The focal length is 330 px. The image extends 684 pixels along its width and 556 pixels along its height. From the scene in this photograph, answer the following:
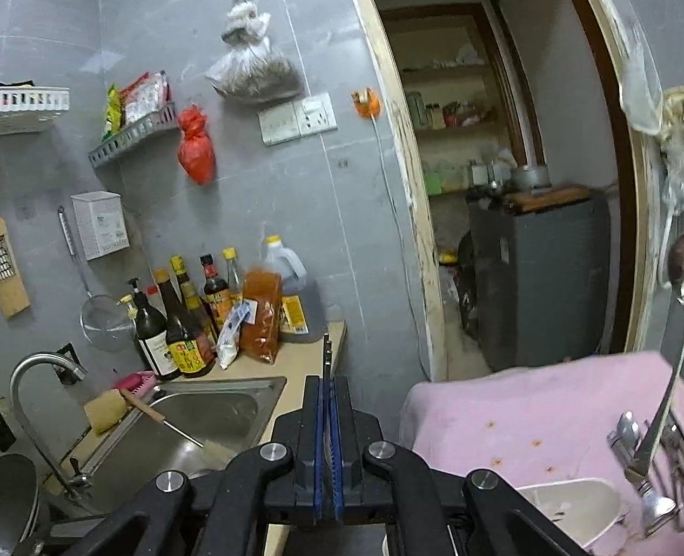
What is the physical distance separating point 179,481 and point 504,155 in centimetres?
204.2

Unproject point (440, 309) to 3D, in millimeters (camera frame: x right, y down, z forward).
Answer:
(245, 76, 804)

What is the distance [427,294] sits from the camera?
0.79m

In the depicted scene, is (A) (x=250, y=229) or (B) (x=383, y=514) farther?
(A) (x=250, y=229)

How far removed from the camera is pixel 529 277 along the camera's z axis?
106.8cm

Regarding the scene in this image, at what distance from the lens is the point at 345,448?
0.252 feet

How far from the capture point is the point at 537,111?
1.42 metres

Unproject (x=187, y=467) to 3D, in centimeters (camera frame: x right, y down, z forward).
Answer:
(-31.8, 38.9, 55.5)

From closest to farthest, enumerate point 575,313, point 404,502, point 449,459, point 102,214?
point 404,502
point 449,459
point 102,214
point 575,313

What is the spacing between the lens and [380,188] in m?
0.72

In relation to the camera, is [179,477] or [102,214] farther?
[102,214]

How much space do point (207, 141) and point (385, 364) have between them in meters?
0.71

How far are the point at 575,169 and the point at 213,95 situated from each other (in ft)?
4.88

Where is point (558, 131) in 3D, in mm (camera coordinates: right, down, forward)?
(1070, -737, 1271)

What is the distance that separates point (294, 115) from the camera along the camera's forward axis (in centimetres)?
67.2

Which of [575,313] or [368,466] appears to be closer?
[368,466]

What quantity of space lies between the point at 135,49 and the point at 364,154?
73.1 cm

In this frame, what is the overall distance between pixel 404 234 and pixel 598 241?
0.90 meters

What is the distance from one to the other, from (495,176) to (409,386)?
138.8cm

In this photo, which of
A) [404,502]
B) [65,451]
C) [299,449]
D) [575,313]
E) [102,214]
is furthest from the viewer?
[575,313]

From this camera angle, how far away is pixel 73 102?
0.57 meters

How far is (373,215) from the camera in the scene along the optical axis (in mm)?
737

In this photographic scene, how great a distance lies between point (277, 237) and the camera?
72.5cm
